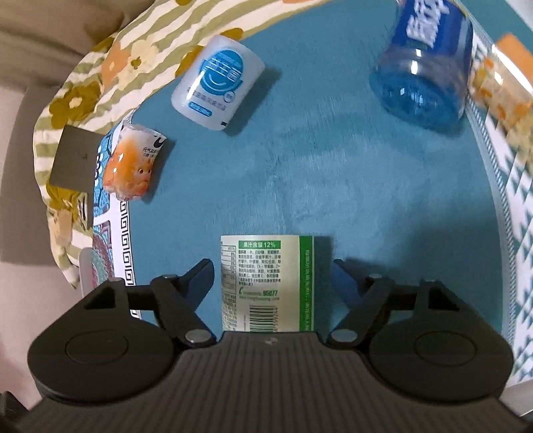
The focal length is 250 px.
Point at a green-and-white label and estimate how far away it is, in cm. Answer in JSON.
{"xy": [267, 274], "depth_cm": 12.8}
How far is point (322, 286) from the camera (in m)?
0.17
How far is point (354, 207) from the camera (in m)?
0.16
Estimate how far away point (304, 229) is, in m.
0.18
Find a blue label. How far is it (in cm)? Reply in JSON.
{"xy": [221, 71], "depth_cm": 16.8}
